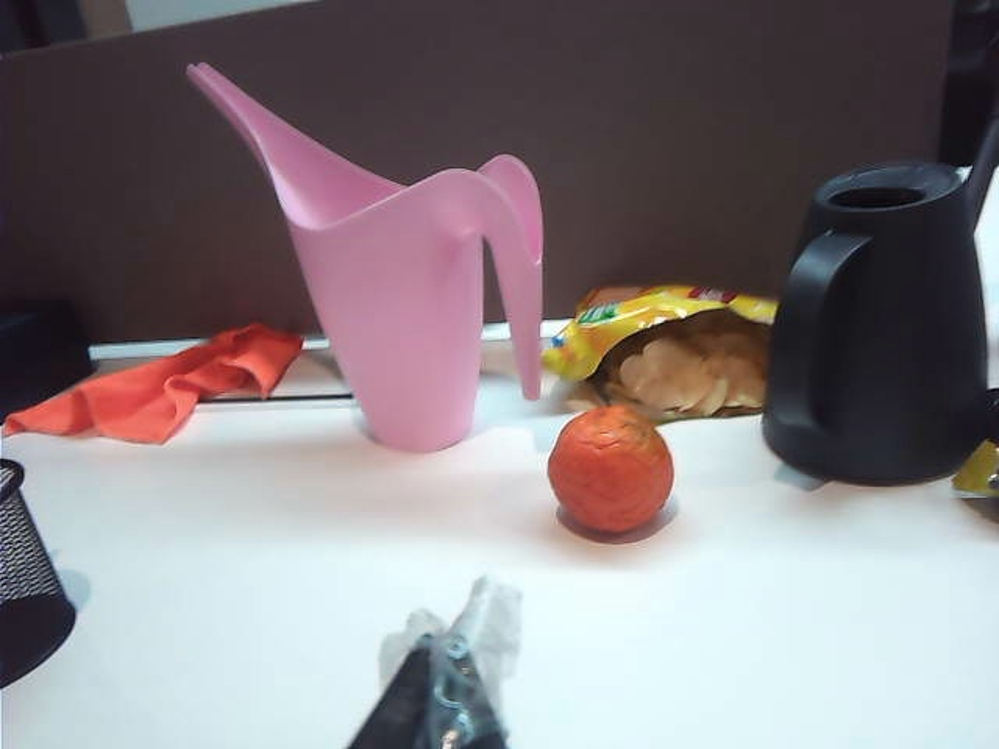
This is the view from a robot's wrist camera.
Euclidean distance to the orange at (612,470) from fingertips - 309 mm
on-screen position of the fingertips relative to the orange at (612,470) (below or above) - below
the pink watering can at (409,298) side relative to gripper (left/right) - left
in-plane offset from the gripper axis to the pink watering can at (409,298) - left 66 mm; down 127 mm
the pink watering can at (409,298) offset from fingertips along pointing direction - 372 mm
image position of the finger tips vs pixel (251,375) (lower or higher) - lower
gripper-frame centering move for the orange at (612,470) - right 62 mm; down 173 mm
